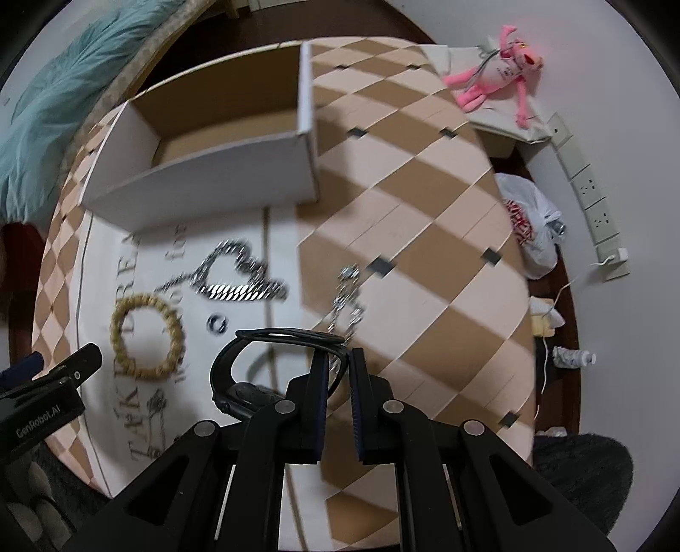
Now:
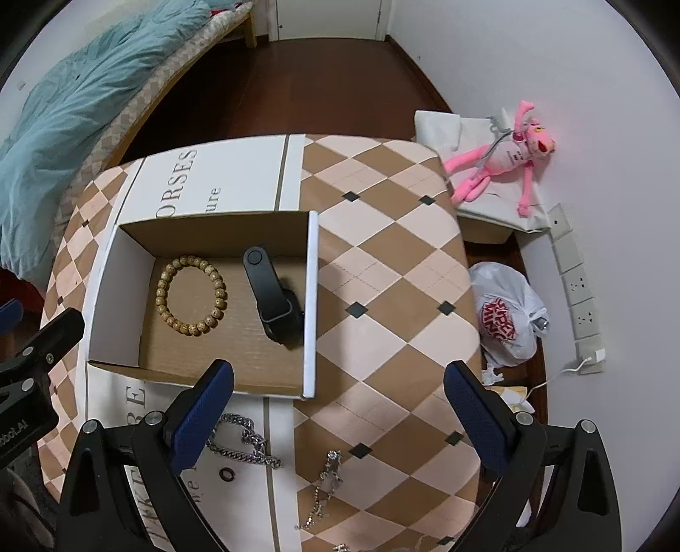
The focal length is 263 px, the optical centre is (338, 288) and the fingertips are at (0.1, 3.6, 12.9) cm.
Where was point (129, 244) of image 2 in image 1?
[134, 119]
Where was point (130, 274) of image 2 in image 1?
[133, 143]
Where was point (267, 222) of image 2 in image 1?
[260, 63]
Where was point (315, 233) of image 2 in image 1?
[307, 63]
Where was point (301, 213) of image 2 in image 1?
[292, 49]
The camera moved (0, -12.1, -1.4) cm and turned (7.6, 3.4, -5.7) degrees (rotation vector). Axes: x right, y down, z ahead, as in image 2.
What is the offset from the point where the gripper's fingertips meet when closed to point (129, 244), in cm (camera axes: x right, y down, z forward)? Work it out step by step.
Same point in image 1: (134, 119)
Lens distortion: too large to triangulate
Depth ~ 17.9 cm
Right of the camera ~ -18.8 cm
Down from the camera ~ -4.0 cm
Offset = (right, down, depth) - fingertips = (-18.8, -4.0, 17.9) - (0.1, 3.6, 12.9) = (-18.9, -7.6, 5.0) cm
Between the fingers? no
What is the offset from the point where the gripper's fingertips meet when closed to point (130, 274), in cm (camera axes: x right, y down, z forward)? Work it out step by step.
Same point in image 1: (133, 143)
Lens distortion: too large to triangulate
Depth ~ 18.4 cm
Right of the camera ~ -18.9 cm
Down from the camera ~ -1.3 cm
Offset = (right, down, depth) - fingertips = (-18.9, -1.3, 18.4) - (0.1, 3.6, 12.9) = (-19.0, -4.9, 5.5) cm
Between the fingers? no
